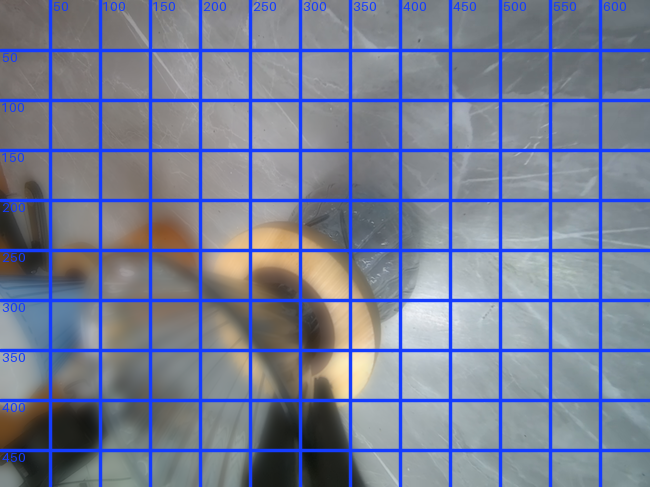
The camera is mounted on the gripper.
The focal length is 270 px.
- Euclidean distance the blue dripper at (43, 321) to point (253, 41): 0.259 m.
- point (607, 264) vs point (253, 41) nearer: Point (607, 264).
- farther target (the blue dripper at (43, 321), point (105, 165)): Point (105, 165).
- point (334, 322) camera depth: 0.129 m.
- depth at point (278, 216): 0.255 m.
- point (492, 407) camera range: 0.228 m.
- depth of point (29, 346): 0.179 m.
